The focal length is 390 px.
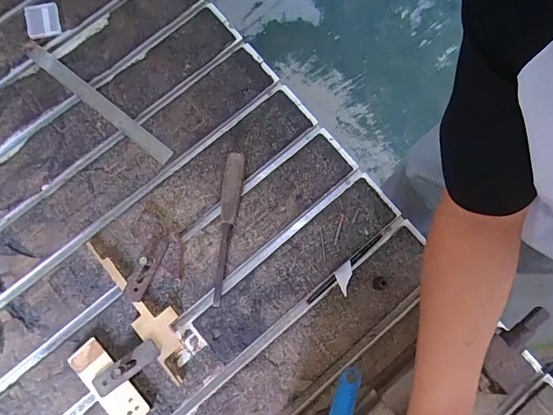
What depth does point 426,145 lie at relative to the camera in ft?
2.24

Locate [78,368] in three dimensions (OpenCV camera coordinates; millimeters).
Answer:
(-284, 230, 566)

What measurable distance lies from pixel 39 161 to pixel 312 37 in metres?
1.18

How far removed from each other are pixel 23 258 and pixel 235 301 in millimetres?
331

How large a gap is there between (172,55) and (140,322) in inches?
17.08

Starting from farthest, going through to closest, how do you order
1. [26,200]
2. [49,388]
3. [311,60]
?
1. [311,60]
2. [26,200]
3. [49,388]

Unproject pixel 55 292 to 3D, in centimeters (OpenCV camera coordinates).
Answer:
(-33.4, 12.8, 59.7)

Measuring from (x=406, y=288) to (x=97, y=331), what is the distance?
1.531 ft

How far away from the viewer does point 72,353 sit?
57.1cm

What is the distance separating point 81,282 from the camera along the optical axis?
600 millimetres

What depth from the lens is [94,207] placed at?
2.044 feet

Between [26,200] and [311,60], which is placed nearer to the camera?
[26,200]

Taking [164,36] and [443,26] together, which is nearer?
[164,36]

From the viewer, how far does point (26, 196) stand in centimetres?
63.1

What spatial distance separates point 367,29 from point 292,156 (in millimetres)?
1134

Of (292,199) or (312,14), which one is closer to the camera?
(292,199)

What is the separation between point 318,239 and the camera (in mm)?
608

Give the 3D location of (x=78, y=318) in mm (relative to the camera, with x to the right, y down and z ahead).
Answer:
(-296, 166, 591)

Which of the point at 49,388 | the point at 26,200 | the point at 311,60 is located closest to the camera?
the point at 49,388

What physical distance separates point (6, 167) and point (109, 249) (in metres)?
0.22

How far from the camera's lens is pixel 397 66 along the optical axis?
1.52m

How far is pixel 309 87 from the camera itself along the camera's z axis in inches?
57.84

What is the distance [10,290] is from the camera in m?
0.60
